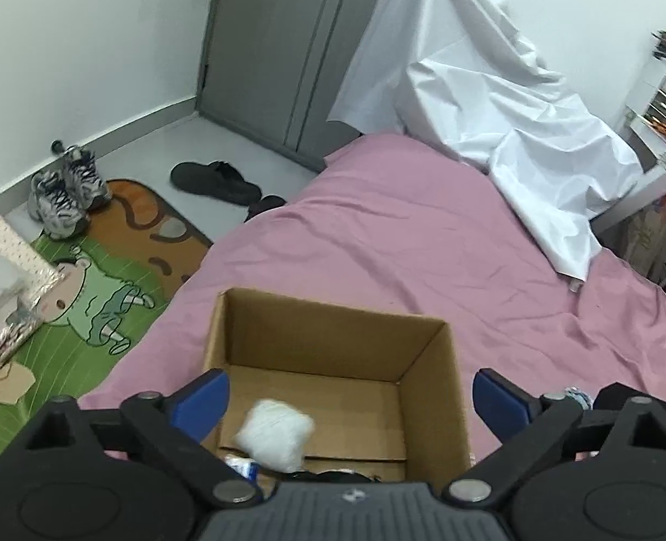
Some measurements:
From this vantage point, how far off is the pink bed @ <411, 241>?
18.8in
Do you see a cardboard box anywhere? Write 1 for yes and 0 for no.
1
